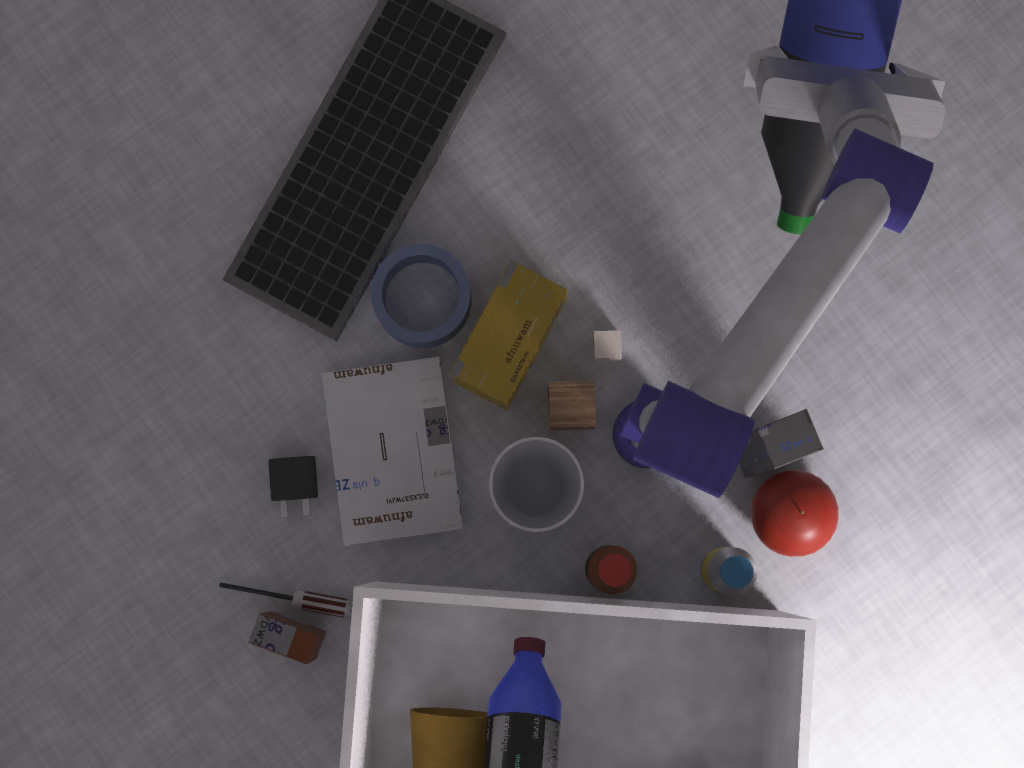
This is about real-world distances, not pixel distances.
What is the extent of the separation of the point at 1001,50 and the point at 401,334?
2.220 ft

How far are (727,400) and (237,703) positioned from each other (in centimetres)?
84.1

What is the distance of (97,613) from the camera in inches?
67.20

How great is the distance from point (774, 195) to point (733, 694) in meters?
0.500

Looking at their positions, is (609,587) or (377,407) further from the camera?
(377,407)

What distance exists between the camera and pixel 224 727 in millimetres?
1696

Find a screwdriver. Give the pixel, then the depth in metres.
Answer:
(305, 600), 1.690 metres

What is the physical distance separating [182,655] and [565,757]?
0.391 meters

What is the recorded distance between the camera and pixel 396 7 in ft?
5.726

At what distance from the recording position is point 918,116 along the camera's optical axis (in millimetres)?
1275

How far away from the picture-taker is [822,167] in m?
1.404

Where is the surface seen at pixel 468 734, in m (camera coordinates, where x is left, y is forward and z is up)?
(0.041, 1.615, -0.329)

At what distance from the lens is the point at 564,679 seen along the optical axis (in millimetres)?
1695

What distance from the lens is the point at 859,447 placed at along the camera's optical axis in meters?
1.718

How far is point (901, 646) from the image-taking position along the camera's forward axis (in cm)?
169.9

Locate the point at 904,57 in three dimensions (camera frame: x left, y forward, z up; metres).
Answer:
(-0.400, 1.755, 0.333)

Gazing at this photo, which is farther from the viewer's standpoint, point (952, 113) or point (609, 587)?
point (952, 113)

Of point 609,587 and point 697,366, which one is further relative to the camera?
point 697,366
